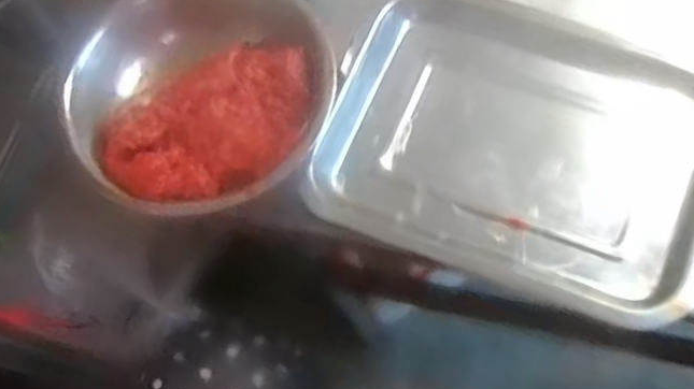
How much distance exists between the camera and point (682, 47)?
1.543 feet

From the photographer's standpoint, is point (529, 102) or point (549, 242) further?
point (529, 102)

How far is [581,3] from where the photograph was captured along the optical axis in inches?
19.55

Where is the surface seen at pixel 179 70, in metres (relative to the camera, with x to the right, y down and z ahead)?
(-0.108, -0.081, 0.504)

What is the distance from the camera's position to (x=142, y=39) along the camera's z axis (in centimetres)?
50.0

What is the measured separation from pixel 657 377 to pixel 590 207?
1.690 feet

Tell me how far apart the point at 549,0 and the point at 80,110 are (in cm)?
32.0

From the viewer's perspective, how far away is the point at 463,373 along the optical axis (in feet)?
3.071

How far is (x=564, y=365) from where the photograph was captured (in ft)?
2.938

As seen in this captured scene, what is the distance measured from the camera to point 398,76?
49.4cm

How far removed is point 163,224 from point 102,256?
6.7 cm

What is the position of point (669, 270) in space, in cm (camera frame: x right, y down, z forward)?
(19.2, 4.4, 40.3)

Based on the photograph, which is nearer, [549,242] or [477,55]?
[549,242]

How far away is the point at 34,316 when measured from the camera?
0.696 metres

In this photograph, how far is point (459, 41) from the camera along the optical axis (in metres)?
0.496

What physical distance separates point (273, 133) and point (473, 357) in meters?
0.578

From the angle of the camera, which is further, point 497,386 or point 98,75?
point 497,386

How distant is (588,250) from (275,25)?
9.62 inches

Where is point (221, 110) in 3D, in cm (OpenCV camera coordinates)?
(-7.4, -5.1, 46.0)

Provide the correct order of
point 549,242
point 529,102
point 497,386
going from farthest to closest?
point 497,386
point 529,102
point 549,242

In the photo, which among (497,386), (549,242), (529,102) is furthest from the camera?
(497,386)

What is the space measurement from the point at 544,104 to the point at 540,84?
16mm

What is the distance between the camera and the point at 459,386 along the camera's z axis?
0.934 meters
